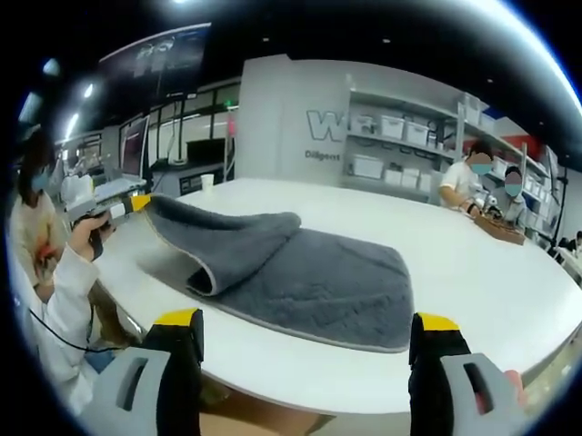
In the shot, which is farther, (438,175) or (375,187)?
(375,187)

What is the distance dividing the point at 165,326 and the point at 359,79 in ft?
10.625

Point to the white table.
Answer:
[472, 272]

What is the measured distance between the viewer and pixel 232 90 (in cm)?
288.5

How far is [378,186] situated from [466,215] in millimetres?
1610

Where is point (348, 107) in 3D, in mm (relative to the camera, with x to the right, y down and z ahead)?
(540, -1366, 1845)

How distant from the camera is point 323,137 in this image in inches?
103.56

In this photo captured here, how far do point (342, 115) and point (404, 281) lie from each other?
2776 millimetres

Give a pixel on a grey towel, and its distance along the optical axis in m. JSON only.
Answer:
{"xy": [318, 272], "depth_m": 0.350}

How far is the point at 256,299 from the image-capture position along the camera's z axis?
10.74 inches

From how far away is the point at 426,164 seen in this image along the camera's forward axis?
2.394m

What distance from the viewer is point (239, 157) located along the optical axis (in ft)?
9.409

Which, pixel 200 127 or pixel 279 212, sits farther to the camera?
pixel 200 127

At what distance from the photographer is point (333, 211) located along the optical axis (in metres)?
0.733

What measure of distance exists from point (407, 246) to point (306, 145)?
8.486 feet

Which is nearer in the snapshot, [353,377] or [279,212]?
[353,377]

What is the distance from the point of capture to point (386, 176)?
2.317 meters

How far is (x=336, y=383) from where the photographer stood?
0.156m

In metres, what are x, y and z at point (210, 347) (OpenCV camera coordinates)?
(-0.112, 0.149, 0.183)
